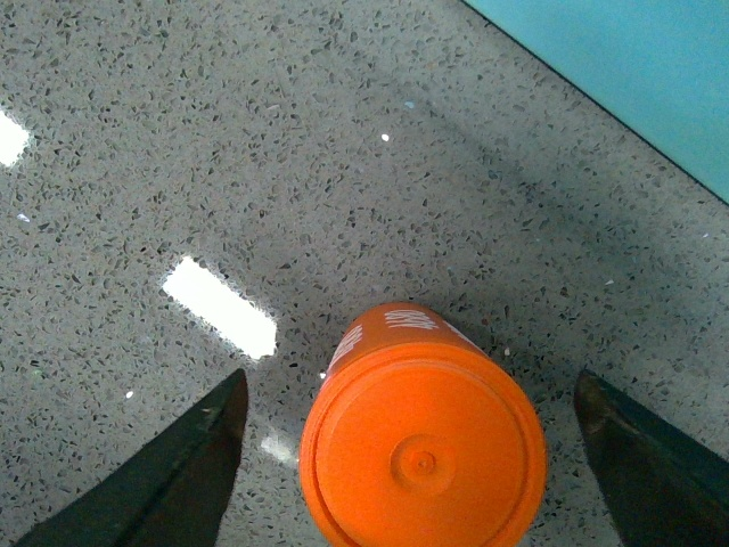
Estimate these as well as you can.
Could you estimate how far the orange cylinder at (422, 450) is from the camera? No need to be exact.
3 inches

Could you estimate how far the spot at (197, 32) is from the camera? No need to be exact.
6 inches

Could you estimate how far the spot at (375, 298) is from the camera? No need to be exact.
6 inches

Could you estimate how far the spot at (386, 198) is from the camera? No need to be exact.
6 inches

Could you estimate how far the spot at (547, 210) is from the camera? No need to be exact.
6 inches

